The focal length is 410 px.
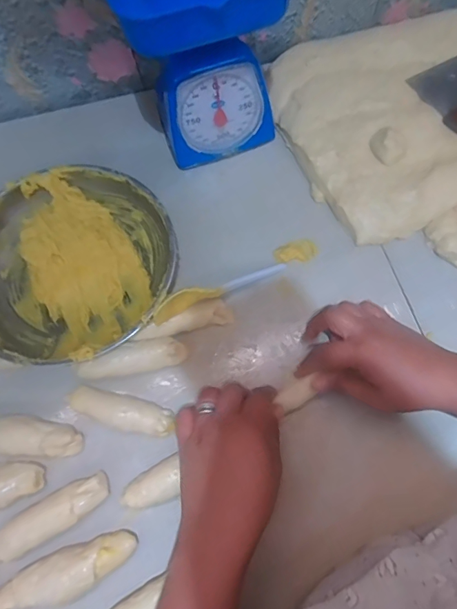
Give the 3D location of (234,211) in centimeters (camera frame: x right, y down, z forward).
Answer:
(0.8, -10.6, 46.3)

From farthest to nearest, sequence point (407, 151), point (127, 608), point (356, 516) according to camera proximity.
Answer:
point (407, 151)
point (356, 516)
point (127, 608)

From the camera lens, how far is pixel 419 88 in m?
0.47

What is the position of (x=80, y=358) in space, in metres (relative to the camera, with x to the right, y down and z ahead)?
(-0.126, 0.045, 0.372)

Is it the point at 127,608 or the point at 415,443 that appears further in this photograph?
the point at 415,443

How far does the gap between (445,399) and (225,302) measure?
222mm

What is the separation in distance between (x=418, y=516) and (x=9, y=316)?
1.433 feet

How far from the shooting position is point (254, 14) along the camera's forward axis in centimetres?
32.4

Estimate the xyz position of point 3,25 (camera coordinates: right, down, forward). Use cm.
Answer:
(-22.3, -27.8, 41.6)

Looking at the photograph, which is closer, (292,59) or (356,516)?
(356,516)

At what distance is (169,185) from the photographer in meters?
0.48

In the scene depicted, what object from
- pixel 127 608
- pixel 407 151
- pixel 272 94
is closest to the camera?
pixel 127 608

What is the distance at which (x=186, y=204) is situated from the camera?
1.540ft

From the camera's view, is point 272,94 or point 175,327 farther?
point 272,94

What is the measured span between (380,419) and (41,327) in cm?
35.0

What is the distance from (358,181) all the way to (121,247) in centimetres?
26.8

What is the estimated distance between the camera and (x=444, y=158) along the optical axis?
0.44 metres

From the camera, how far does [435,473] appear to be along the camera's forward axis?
38.2 centimetres

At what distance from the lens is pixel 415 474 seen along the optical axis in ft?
1.27

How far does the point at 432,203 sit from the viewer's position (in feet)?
1.41

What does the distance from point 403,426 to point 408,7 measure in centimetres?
55.8

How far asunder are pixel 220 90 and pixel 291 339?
26.7 cm

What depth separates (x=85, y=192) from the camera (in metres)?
0.46
